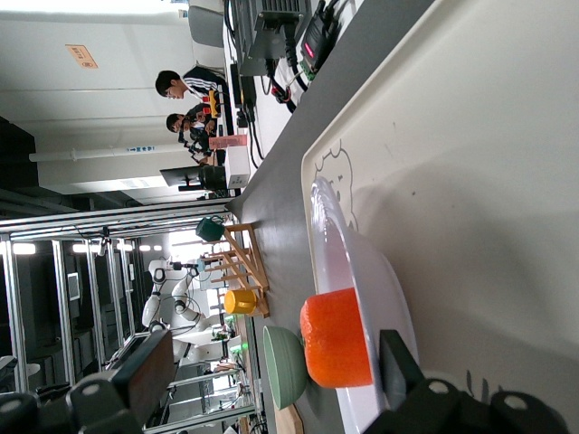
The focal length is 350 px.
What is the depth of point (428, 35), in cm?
17.9
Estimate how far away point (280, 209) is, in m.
0.641
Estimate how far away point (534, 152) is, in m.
0.135
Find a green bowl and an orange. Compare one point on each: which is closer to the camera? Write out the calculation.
Green bowl: at (281, 365), depth ≈ 53.8 cm
Orange: at (336, 339), depth ≈ 21.5 cm
Comparison: 21.5 < 53.8
Closer to the camera: orange
